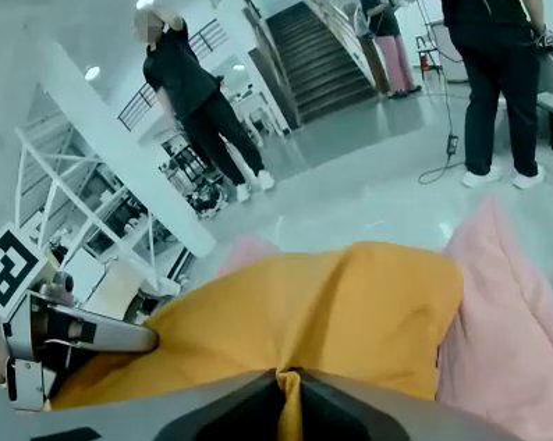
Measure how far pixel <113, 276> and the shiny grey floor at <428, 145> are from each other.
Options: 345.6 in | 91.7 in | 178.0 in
91.7 in
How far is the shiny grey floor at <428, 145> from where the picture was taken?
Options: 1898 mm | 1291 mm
1291 mm
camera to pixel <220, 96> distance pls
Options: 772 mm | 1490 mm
1490 mm
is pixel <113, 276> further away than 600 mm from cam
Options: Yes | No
Yes
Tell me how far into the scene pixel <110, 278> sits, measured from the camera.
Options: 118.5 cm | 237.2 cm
118.5 cm
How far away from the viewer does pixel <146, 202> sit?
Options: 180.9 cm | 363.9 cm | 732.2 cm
180.9 cm
